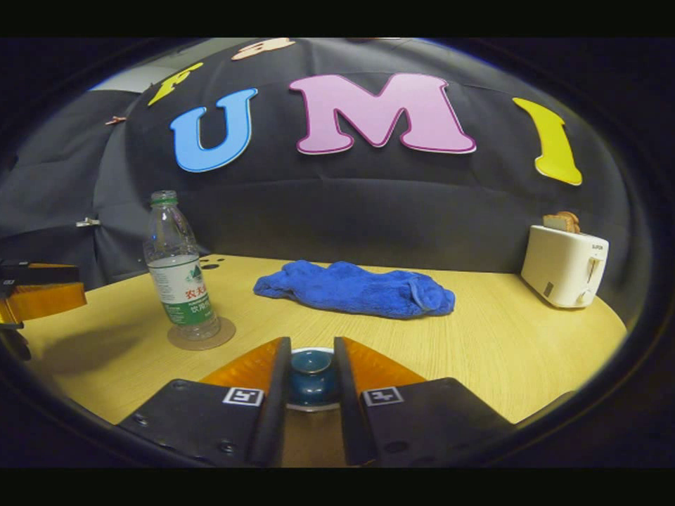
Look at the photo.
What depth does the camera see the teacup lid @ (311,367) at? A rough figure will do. 103 millimetres
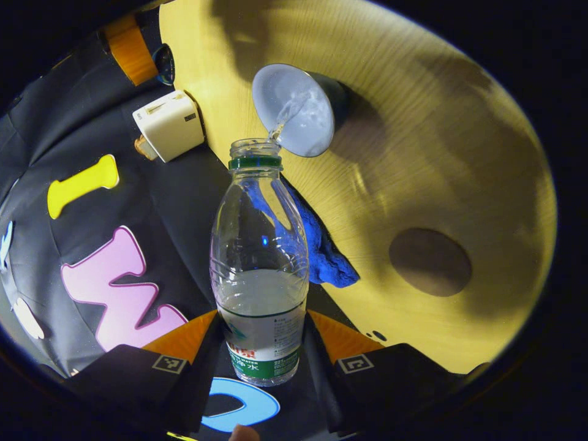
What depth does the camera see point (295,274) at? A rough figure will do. 102 millimetres
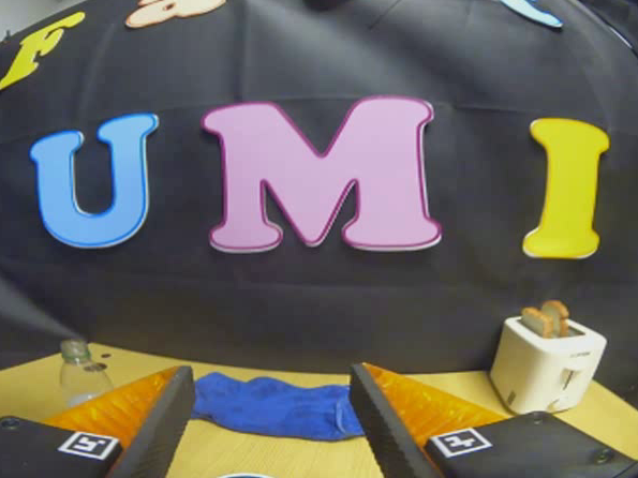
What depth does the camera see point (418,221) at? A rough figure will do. 492 millimetres
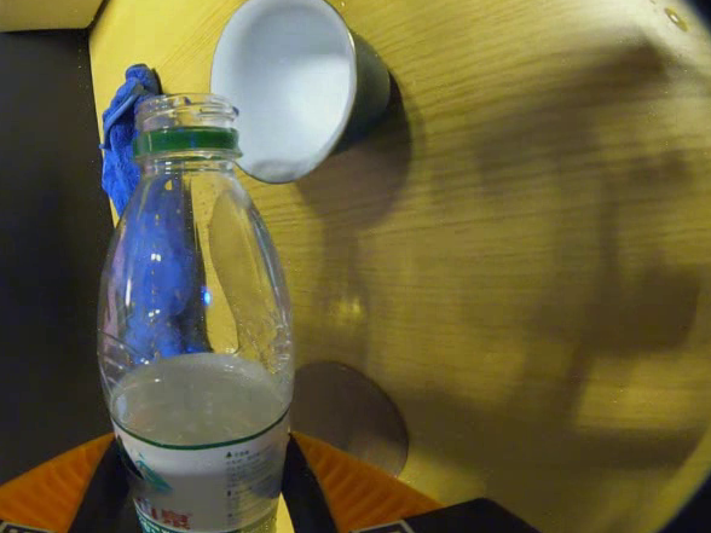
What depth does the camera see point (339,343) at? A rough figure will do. 209 millimetres
